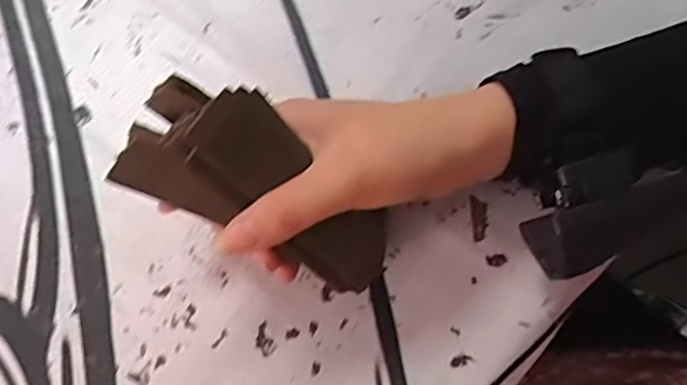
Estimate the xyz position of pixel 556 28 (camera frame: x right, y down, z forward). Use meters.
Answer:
(0.125, -0.096, 0.374)

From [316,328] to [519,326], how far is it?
10.1cm

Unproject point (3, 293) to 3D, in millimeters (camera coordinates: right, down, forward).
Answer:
(-177, 53, 331)

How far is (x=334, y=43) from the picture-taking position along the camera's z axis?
0.37m

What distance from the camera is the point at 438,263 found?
32.5 centimetres

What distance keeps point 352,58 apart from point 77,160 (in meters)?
0.17

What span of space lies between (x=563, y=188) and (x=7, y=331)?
28.2 cm

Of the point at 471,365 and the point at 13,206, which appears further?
the point at 13,206

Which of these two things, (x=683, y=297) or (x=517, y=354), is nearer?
(x=517, y=354)

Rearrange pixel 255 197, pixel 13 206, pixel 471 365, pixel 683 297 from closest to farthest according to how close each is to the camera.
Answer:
pixel 255 197
pixel 471 365
pixel 13 206
pixel 683 297

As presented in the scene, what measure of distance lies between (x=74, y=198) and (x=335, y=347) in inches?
6.47

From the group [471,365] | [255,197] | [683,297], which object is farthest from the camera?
[683,297]

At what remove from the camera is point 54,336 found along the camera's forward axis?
323 millimetres

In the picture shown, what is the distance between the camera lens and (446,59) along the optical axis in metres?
0.37

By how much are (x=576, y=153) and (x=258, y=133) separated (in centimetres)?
14.3

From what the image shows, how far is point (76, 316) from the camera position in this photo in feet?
1.06

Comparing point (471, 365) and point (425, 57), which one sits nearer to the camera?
point (471, 365)

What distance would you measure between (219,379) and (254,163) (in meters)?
0.12

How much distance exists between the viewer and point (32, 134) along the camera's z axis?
36.1 cm

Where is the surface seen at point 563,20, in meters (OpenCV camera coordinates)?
(0.130, -0.101, 0.375)

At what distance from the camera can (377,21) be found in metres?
0.38

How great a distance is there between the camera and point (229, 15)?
0.38 m

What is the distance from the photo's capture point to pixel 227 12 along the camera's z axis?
38.1 centimetres
